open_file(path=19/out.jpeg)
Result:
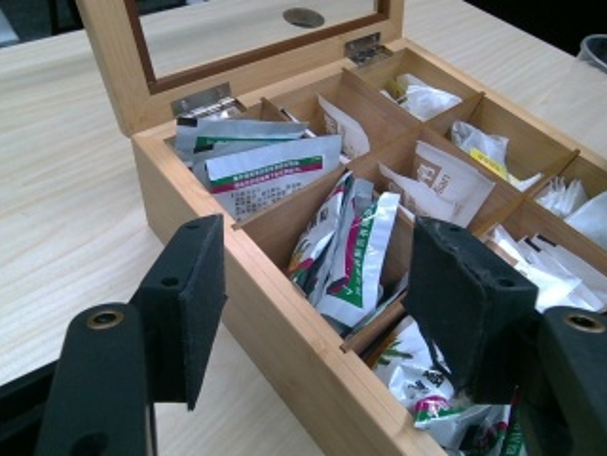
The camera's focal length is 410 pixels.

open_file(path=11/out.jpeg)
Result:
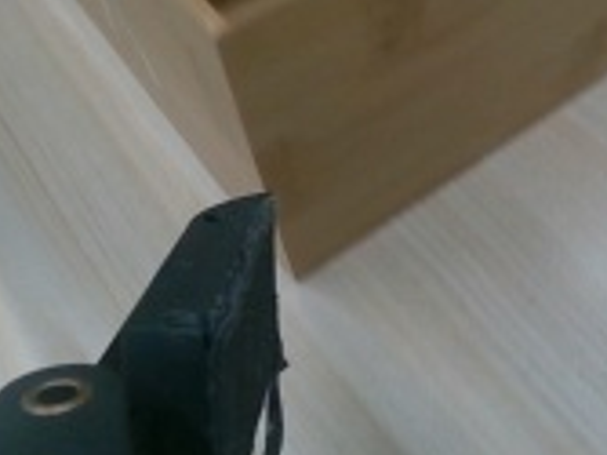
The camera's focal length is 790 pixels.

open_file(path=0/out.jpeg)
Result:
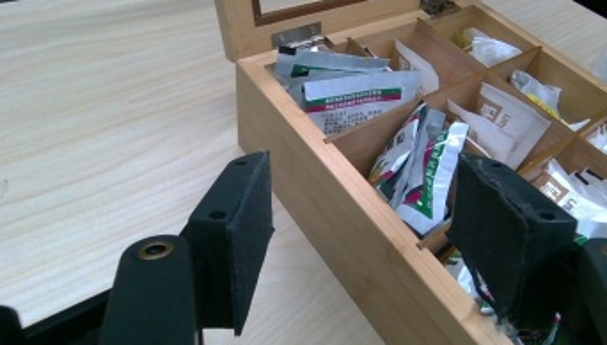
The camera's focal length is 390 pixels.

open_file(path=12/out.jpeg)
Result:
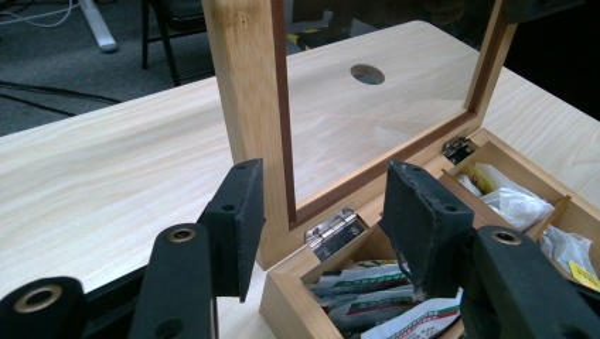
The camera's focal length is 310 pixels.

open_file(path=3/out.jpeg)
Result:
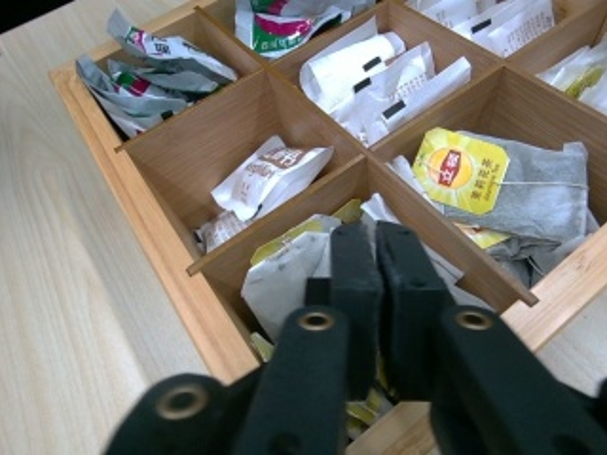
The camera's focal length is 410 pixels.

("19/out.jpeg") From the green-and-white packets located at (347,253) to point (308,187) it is 1.5 inches.
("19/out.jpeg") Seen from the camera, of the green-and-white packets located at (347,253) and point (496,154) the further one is point (496,154).
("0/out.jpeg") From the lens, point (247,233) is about 3.2 inches away.
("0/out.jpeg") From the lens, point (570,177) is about 8.7 inches away.
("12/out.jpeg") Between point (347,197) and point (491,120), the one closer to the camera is point (347,197).
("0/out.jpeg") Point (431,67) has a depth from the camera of 11.1 inches.
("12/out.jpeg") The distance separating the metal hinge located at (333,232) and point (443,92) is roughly 5.2 inches.
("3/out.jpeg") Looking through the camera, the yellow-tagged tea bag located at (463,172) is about 5.8 inches away.
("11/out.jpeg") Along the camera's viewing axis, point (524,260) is 6.6 inches out.
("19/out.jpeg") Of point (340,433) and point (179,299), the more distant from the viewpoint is point (340,433).
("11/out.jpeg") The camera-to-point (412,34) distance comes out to 5.3 inches.
